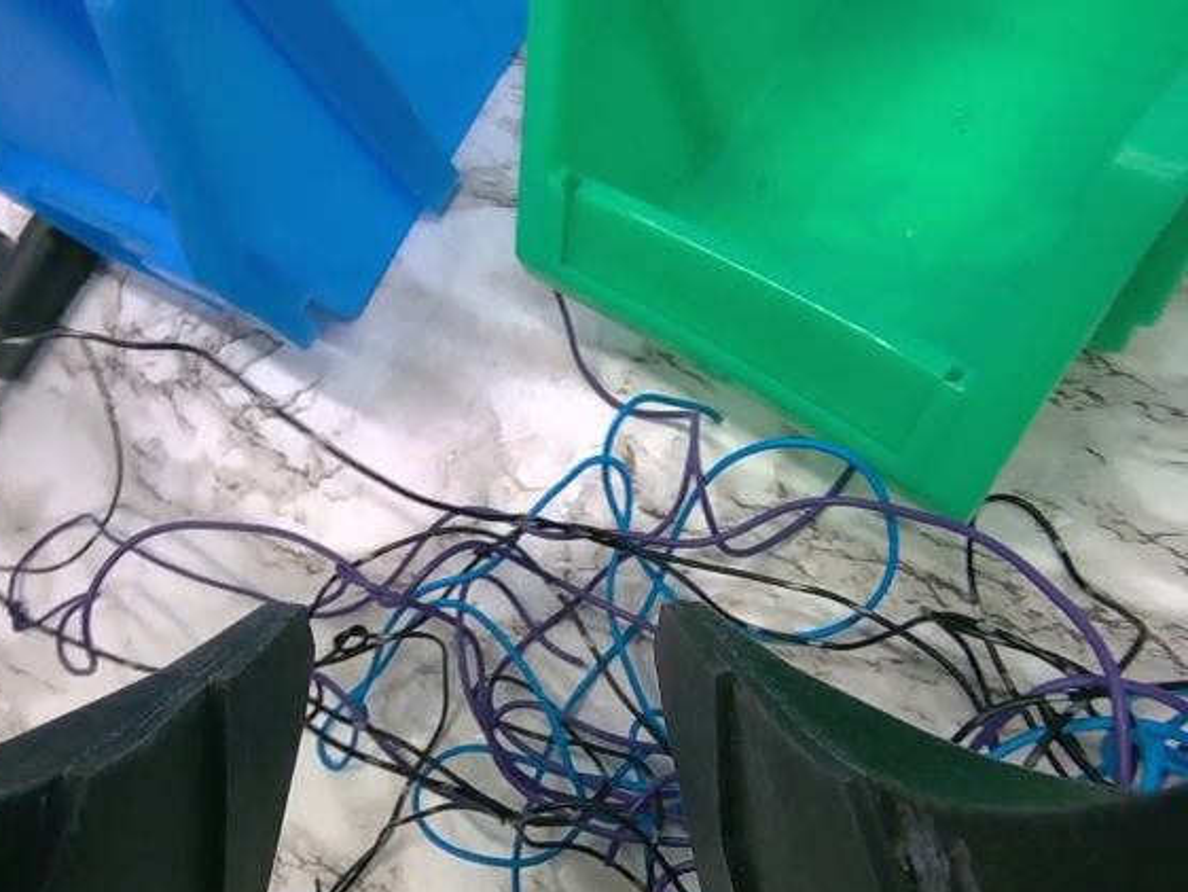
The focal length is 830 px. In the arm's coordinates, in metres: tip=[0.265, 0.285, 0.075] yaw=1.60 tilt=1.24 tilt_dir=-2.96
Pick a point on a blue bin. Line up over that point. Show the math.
Blue bin: at (244, 149)
Where the gripper would land: (595, 670)
Gap right in the image ≈ -0.061 m
Gap up in the image ≈ 0.120 m
Image right, in the arm's axes = (cos(yaw), sin(yaw)) = (cos(1.60), sin(1.60)) = (-0.029, 1.000)
Image up, in the arm's axes = (-sin(yaw), cos(yaw)) = (-1.000, -0.029)
Move = gap right * image right + gap up * image up = -0.061 * (-0.029, 1.000) + 0.120 * (-1.000, -0.029) = (-0.118, -0.064) m
New position = tip + move = (0.265, 0.285) + (-0.118, -0.064) = (0.147, 0.221) m
Length of the move = sqrt((-0.118)^2 + (-0.064)^2) = 0.134 m
Already lined up (within 0.02 m)? 0.134 >= 0.02, so no
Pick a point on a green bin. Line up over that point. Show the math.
Green bin: at (875, 206)
Where the gripper would land: (595, 670)
Gap right in the image ≈ 0.078 m
Gap up in the image ≈ 0.105 m
Image right, in the arm's axes = (cos(yaw), sin(yaw)) = (cos(1.60), sin(1.60)) = (-0.029, 1.000)
Image up, in the arm's axes = (-sin(yaw), cos(yaw)) = (-1.000, -0.029)
Move = gap right * image right + gap up * image up = 0.078 * (-0.029, 1.000) + 0.105 * (-1.000, -0.029) = (-0.107, 0.075) m
New position = tip + move = (0.265, 0.285) + (-0.107, 0.075) = (0.158, 0.360) m
Length of the move = sqrt((-0.107)^2 + 0.075^2) = 0.131 m
Already lined up (within 0.02 m)? 0.131 >= 0.02, so no
